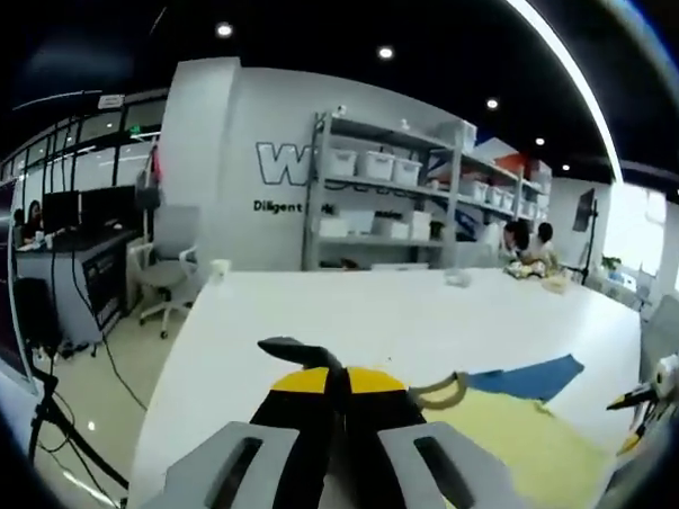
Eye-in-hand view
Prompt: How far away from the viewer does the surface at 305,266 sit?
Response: 268.8cm

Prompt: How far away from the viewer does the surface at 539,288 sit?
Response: 101.4cm

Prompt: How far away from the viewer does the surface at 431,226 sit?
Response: 292.6cm

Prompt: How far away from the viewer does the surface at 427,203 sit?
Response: 300.7cm

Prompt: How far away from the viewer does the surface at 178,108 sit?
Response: 164.0cm

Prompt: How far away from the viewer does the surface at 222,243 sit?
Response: 235.9cm

